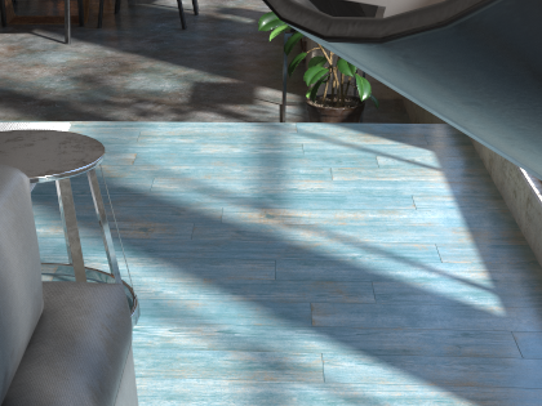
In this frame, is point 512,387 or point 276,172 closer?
point 512,387

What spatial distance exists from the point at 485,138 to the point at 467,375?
2669mm

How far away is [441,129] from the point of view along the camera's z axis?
16.5 ft

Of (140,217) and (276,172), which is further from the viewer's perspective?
(276,172)

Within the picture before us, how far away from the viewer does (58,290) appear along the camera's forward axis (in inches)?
93.1

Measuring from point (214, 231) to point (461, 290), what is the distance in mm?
866

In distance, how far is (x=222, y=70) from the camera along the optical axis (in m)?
8.09

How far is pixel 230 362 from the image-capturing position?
292cm

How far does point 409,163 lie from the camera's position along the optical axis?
4.56 metres

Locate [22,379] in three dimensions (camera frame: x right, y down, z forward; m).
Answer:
(-0.45, 0.32, 2.02)

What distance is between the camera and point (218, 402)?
8.92 feet

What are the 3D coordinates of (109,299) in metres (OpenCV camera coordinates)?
(-0.34, 0.20, 2.39)

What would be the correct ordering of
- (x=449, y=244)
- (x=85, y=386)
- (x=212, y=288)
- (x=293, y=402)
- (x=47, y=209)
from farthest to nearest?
1. (x=47, y=209)
2. (x=449, y=244)
3. (x=212, y=288)
4. (x=293, y=402)
5. (x=85, y=386)

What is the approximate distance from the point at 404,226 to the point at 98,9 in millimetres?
6994

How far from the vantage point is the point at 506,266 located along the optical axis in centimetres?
357

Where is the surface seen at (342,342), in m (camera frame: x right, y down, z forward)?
(0.19, 0.37, 3.05)

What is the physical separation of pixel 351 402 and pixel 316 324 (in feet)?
1.45

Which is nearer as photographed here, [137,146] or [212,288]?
[212,288]

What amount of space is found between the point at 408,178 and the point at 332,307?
123cm

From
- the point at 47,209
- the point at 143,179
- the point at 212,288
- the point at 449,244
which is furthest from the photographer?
the point at 143,179

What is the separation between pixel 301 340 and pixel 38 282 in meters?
1.07

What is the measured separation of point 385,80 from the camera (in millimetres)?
275

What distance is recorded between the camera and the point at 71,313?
7.44 ft
